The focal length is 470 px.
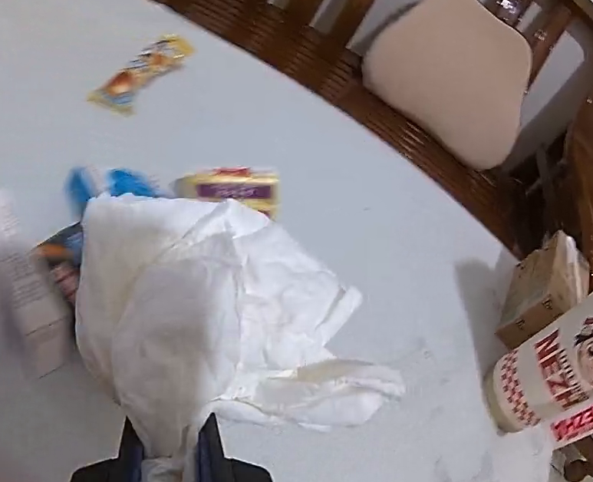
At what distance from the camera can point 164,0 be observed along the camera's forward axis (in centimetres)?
103.9

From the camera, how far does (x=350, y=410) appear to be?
14.5 centimetres

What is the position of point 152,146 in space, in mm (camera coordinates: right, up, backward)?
(-107, 75, -347)

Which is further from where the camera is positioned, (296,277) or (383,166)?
(383,166)

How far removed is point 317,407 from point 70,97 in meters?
0.32

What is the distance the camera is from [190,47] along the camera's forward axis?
40.3 centimetres

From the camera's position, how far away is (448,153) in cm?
118.2

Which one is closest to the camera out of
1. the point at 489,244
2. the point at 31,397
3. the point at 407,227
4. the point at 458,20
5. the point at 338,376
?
the point at 338,376

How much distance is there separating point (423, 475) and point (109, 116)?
13.95 inches

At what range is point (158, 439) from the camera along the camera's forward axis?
97 millimetres

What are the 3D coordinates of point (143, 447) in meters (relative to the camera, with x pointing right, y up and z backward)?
(-0.033, -0.046, -0.094)

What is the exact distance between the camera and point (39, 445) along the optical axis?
18.7 centimetres

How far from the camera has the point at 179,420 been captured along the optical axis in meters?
0.10

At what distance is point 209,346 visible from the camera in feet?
0.35

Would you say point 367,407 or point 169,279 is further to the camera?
point 367,407

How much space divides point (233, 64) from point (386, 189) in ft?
0.68

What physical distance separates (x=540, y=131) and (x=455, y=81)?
0.38 m
